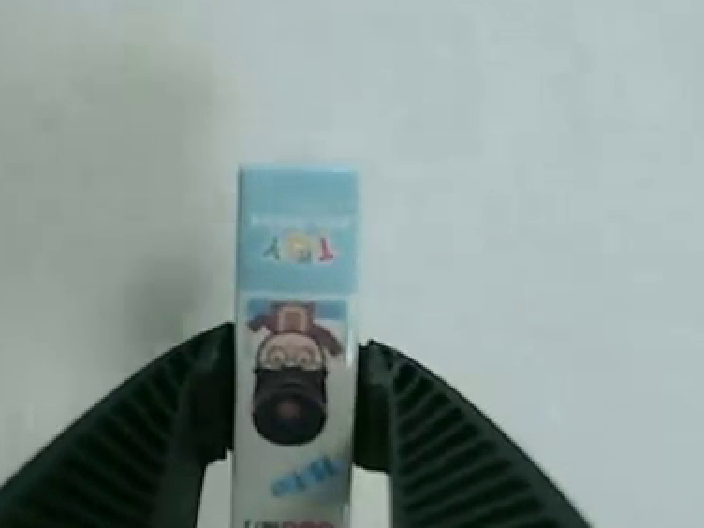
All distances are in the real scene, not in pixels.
Input: Estimate the distance that separates pixel (289, 266) and pixel (0, 248).
Output: 7 cm
Input: If I'm looking through this camera, how far away is pixel (463, 182)?
Output: 18 cm
Input: whether pixel (0, 248) is farther from the viewer than the small light-blue eraser at (300, 244)
Output: yep
Input: How far is pixel (661, 274) from where the picture was taken?
Output: 19 cm
Input: How far is pixel (289, 266) from me, looking through this camera?
Output: 13 cm
Input: Depth of pixel (332, 154) from the viewer?
Output: 17 cm
Input: Roughly how far is pixel (332, 154) from the small light-blue eraser at (300, 244) in the actual scene?
Output: 5 cm
Input: Pixel (491, 167) — depth?
Output: 18 cm
